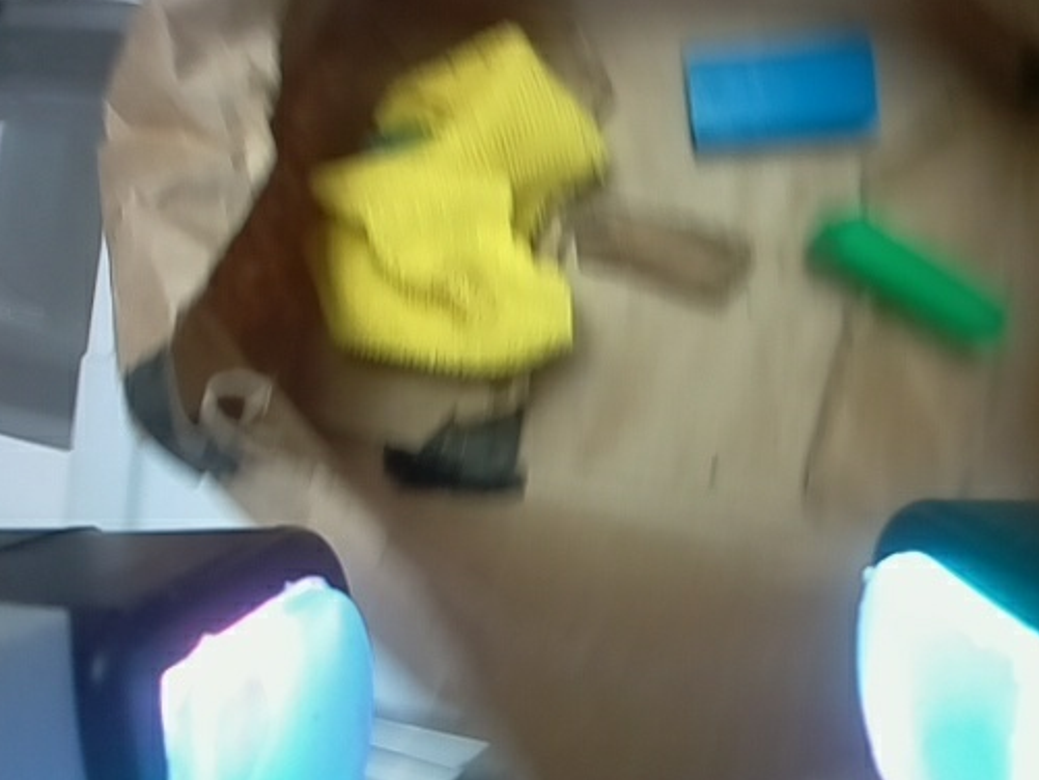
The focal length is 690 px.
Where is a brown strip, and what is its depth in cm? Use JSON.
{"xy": [668, 256], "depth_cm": 22.7}
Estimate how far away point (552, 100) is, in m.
0.20
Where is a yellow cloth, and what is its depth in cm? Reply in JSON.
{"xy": [453, 216], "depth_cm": 18.6}
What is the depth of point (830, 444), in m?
0.23
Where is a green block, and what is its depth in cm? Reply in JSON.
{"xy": [907, 281], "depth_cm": 20.3}
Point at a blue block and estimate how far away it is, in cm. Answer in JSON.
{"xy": [778, 92], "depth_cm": 22.0}
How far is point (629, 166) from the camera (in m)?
0.24
